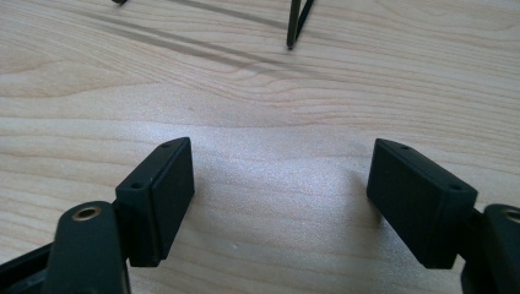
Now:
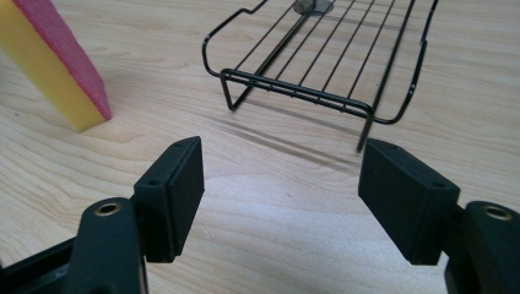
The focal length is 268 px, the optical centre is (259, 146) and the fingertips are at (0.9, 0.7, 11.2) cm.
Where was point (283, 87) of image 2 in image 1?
out of view
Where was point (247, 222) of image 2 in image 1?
[126, 148]
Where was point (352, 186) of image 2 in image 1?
[279, 92]
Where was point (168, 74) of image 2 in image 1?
out of view
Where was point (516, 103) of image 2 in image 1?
out of view
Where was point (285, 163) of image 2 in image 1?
[188, 68]
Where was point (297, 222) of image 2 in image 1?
[200, 143]
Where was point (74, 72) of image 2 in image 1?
out of view
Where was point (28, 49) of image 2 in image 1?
out of view
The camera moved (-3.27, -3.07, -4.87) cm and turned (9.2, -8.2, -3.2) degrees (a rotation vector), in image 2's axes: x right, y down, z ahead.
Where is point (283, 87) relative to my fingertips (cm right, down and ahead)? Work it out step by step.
Match in image 1: out of view, so can't triangulate
Estimated depth ≈ 17.4 cm
Right of the camera = (x - centre x) · depth / focal length = (283 - 259) · 17.4 / 268 = 1.6 cm
Down from the camera = (y - centre y) · depth / focal length = (87 - 146) · 17.4 / 268 = -3.8 cm
From the fingertips = (right, down, depth) - fingertips = (1.6, -3.8, 17.4) - (0.9, 0.7, 11.2) = (0.7, -4.5, 6.2) cm
Between the fingers? no
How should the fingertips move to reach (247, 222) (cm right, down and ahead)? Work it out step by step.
Match in image 1: (126, 148)
Lens distortion: small
Without the rotation = (126, 148) rotated by (-9.2, 8.2, 3.2) degrees = (169, 184)
Disparity in x = 169 - 247 = -78 px
Pixels from centre = 169 - 259 = -90 px
Depth = (focal length · move right - pixels from centre · move ahead) / disparity = (268 · (-3.27) - (-90) · (-4.87)) / (-78) = (-876.36 - 438.3) / (-78) = -1314.66 / (-78) = 16.9 cm
Right of the camera = (x - centre x) · depth / focal length = (247 - 259) · 16.9 / 268 = -0.8 cm
Down from the camera = (y - centre y) · depth / focal length = (222 - 146) · 16.9 / 268 = 4.8 cm
From the fingertips = (right, down, depth) - fingertips = (-0.8, 4.8, 16.9) - (0.9, 0.7, 11.2) = (-1.7, 4.1, 5.7) cm
Between the fingers? no
